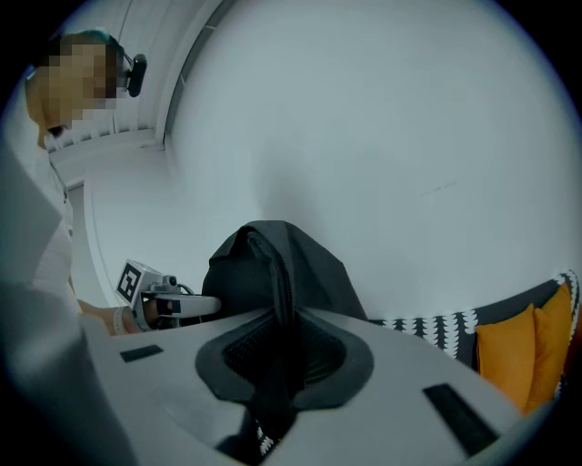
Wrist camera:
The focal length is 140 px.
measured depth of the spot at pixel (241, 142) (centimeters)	50
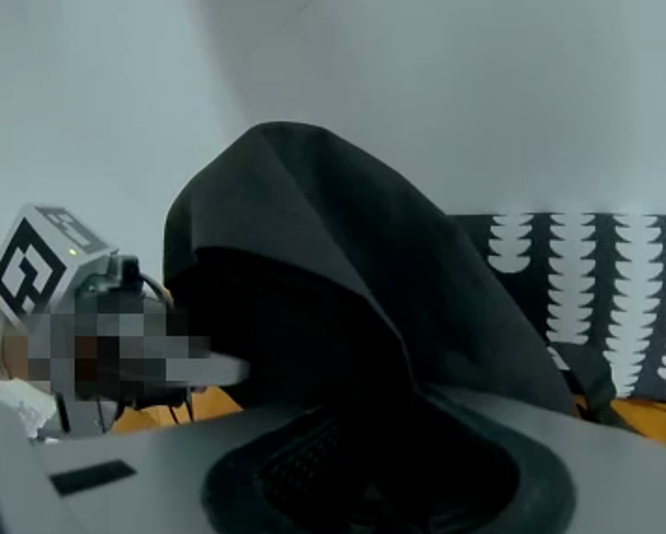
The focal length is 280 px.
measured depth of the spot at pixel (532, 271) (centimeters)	24
